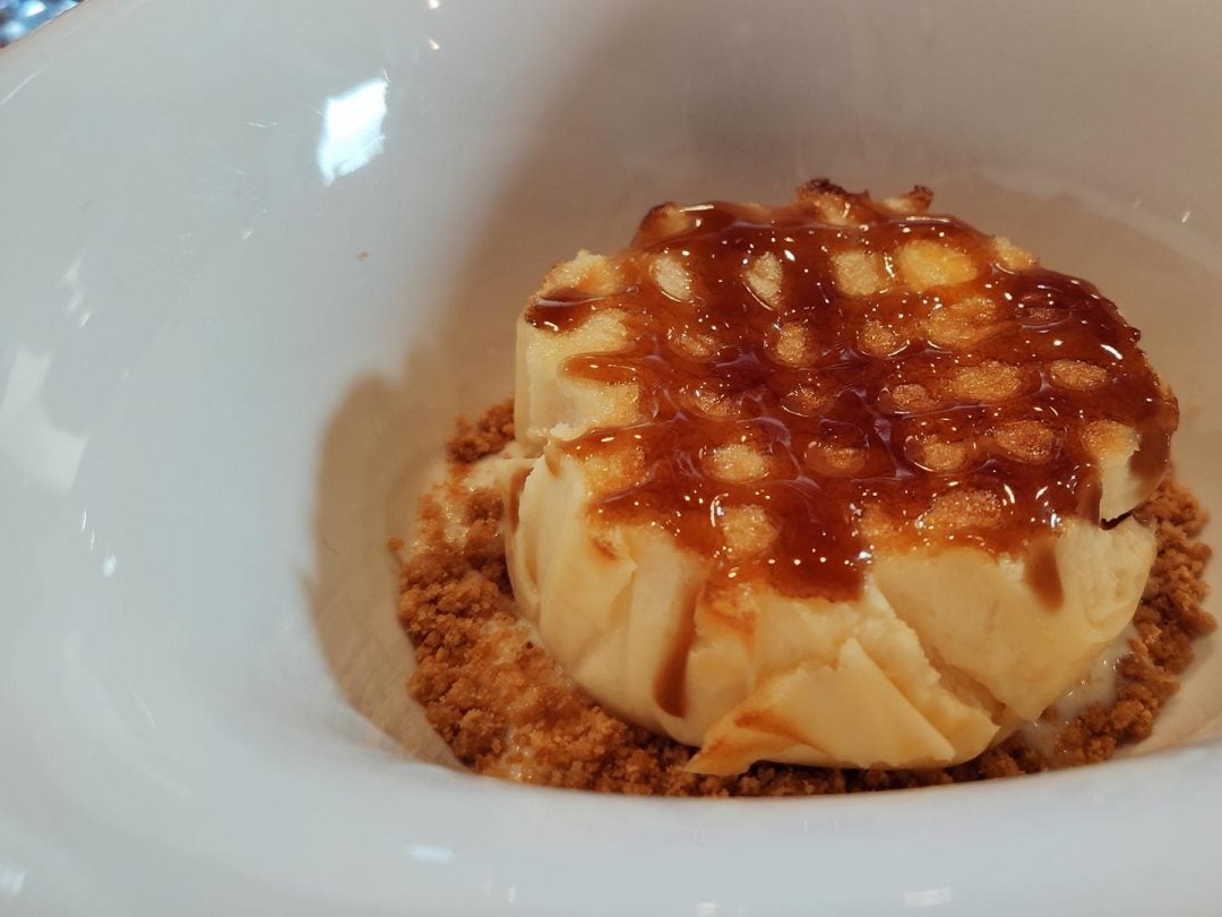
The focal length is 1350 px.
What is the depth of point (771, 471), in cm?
16.1
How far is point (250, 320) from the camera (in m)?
0.171
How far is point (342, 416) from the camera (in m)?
0.185
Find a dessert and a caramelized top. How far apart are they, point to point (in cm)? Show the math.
Dessert: at (807, 516), depth ~ 15.5 cm
Caramelized top: at (854, 387), depth ~ 17.5 cm
Difference across the image ~ 1.7 cm
Depth difference = 17.5 - 15.5 = 2.0 cm
Total distance = sqrt(difference across the image**2 + depth difference**2) = sqrt(1.7**2 + 2.0**2) = 2.6 cm
